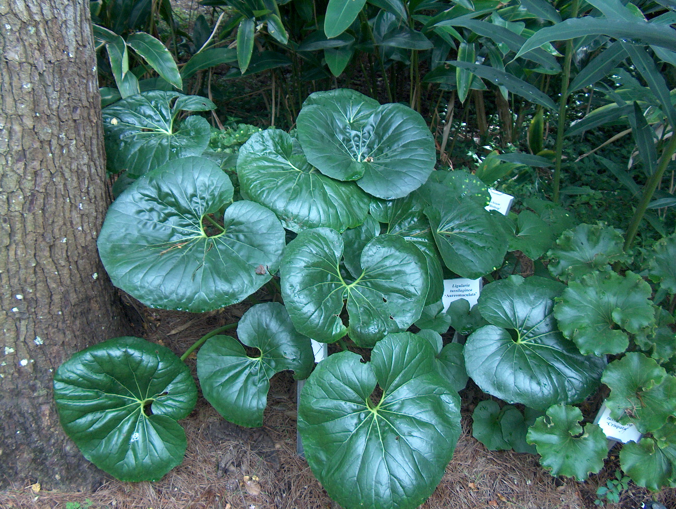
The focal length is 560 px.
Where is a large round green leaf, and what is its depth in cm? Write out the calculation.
Position in the image: (187, 241)
Edges: (102, 229), (280, 251)
Size in the image = sqrt((280 - 102)**2 + (251 - 229)**2) = 179 px
Real size ~ 31.8 cm
Distance from the camera = focal length * real size / size in the image = 560 * 31.8 / 179 = 99.5 cm
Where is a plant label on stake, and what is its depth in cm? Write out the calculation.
Position in the image: (317, 358)
Edges: (296, 453), (319, 342)
Size in the image = sqrt((319 - 296)**2 + (453 - 342)**2) = 113 px
Real size ~ 21.3 cm
Distance from the camera = focal length * real size / size in the image = 560 * 21.3 / 113 = 105.6 cm
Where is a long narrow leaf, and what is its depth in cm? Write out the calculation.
Position in the image: (509, 42)
Edges: (450, 20), (559, 66)
Size in the image = sqrt((559 - 450)**2 + (66 - 20)**2) = 118 px
Real size ~ 23.4 cm
Distance from the camera = focal length * real size / size in the image = 560 * 23.4 / 118 = 111.1 cm
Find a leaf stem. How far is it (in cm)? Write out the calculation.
Position in the image: (205, 338)
Edges: (180, 356), (238, 320)
Size in the image = sqrt((238 - 180)**2 + (356 - 320)**2) = 68 px
Real size ~ 13.4 cm
Distance from the camera = focal length * real size / size in the image = 560 * 13.4 / 68 = 110.4 cm
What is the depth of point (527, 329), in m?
1.05
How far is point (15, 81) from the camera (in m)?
0.86
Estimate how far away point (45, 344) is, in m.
0.95
